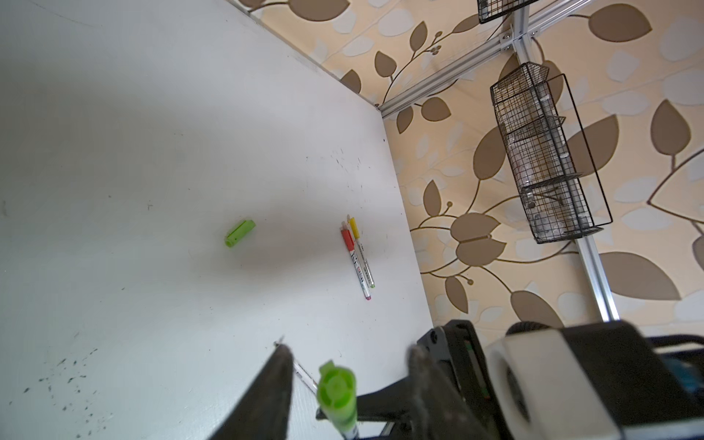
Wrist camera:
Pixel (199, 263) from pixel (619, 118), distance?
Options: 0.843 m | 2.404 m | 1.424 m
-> 0.843 m
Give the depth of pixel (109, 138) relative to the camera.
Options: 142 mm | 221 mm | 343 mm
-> 221 mm
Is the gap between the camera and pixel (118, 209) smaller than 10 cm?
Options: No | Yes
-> No
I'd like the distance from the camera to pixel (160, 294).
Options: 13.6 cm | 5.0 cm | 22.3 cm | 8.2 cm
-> 22.3 cm
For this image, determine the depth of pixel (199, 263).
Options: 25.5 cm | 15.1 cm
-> 25.5 cm
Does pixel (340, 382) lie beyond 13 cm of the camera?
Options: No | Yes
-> No
